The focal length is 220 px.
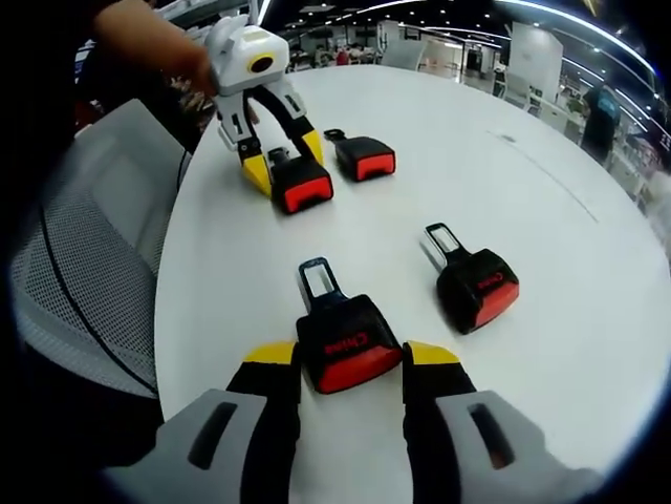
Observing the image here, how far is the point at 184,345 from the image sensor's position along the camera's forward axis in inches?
4.93

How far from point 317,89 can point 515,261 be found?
2.571 feet

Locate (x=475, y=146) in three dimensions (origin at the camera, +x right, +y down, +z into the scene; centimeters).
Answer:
(22.4, -16.8, 29.7)

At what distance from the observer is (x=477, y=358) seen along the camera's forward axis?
0.110 meters

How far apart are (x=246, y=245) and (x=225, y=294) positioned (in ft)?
0.165

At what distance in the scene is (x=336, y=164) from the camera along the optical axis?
0.859 feet

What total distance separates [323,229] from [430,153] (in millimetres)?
196

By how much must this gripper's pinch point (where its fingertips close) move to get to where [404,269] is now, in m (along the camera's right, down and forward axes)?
(0.042, -0.045, 0.034)

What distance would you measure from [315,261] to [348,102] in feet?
1.591

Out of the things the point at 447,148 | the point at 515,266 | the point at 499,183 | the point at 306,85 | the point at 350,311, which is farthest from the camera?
the point at 306,85

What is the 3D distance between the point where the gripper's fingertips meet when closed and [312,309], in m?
0.033

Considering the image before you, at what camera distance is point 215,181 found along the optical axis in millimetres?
270

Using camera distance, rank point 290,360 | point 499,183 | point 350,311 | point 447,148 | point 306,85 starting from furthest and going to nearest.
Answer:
1. point 306,85
2. point 447,148
3. point 499,183
4. point 350,311
5. point 290,360

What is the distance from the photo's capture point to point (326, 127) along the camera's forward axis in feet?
1.159

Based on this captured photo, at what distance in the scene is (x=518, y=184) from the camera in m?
0.228

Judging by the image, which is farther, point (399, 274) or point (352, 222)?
point (352, 222)

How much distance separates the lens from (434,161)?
25.9 cm

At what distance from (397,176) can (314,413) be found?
0.768 ft

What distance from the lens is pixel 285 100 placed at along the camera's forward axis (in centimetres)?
20.6

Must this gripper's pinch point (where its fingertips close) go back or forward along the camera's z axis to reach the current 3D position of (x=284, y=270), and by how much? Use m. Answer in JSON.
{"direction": "forward", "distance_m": 0.041}

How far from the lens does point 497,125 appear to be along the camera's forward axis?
1.295 ft

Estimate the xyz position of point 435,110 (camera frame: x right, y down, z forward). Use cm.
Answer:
(22.3, -32.5, 42.5)

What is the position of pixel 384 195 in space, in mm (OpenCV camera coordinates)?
(42, -51, 216)

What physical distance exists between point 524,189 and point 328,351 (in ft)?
1.022

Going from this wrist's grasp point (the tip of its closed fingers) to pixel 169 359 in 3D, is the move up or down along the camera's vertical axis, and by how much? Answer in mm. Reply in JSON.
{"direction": "down", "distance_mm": 27}

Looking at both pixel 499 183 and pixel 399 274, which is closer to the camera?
pixel 399 274

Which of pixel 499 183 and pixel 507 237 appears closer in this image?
pixel 507 237
